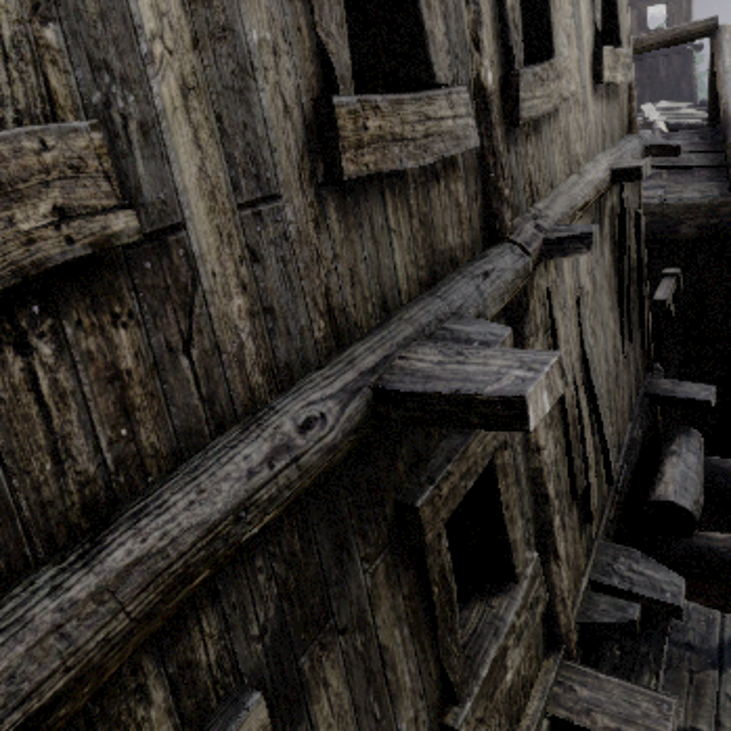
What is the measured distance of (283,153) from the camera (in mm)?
2163

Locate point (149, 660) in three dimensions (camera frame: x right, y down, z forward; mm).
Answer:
(-553, 739, 1693)

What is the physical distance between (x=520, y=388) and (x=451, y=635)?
1.63 metres

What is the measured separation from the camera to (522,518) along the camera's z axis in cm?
431

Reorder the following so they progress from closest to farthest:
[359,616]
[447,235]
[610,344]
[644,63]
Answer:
[359,616]
[447,235]
[610,344]
[644,63]

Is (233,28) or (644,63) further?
(644,63)

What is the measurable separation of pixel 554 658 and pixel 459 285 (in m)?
2.84

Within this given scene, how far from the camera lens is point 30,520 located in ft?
4.51

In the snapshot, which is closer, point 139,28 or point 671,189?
point 139,28

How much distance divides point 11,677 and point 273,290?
50.1 inches

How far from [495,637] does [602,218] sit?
12.6 ft

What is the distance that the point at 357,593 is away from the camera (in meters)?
2.61

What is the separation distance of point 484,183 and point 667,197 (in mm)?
11885

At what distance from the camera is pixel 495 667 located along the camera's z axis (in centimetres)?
364

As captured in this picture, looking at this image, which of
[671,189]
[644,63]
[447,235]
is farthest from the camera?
[644,63]

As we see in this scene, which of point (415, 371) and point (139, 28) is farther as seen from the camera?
point (415, 371)

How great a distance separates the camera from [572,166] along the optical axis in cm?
537

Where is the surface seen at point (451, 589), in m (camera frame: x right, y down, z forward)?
(0.36, 1.01, 3.29)

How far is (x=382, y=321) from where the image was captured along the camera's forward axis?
9.10 feet

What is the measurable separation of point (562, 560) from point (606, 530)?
1482 millimetres

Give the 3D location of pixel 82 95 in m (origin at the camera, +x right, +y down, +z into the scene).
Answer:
(-0.67, -0.64, 1.46)

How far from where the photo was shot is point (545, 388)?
234 cm

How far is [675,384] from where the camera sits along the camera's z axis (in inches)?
330
